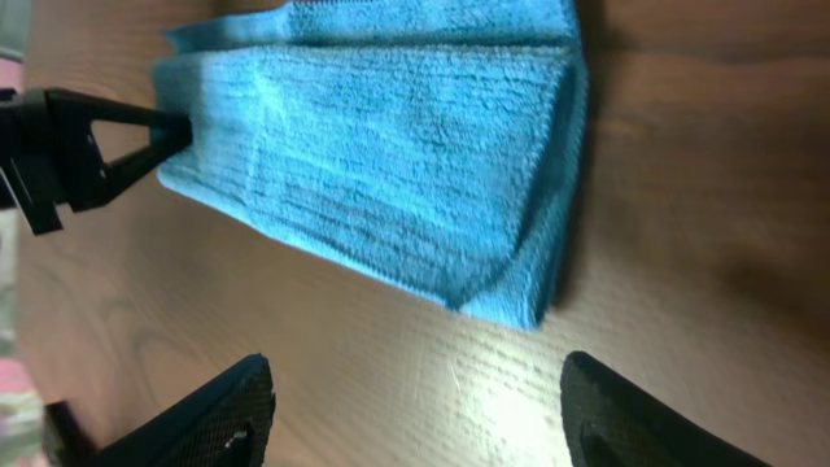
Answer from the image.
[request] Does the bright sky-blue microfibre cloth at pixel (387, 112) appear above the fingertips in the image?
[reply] yes
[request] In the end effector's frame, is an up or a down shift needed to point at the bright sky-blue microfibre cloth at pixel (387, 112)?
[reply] up
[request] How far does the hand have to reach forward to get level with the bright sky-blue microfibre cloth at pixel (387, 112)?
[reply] 0.087 m
